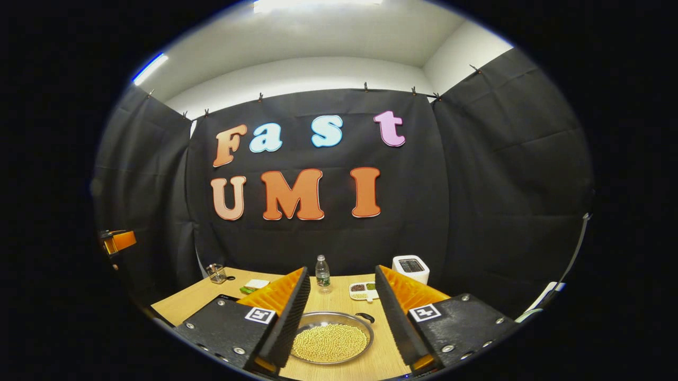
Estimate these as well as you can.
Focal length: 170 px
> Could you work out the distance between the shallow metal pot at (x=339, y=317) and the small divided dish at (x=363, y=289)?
0.244 m
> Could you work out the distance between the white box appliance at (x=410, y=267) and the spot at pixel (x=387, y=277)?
0.555 m
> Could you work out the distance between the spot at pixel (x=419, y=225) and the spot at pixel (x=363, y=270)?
0.443 m
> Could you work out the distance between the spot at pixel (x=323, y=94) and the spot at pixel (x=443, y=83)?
1.144 m
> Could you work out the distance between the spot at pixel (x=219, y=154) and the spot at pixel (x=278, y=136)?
0.452 m
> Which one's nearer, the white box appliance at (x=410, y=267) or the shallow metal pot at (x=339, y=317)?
the shallow metal pot
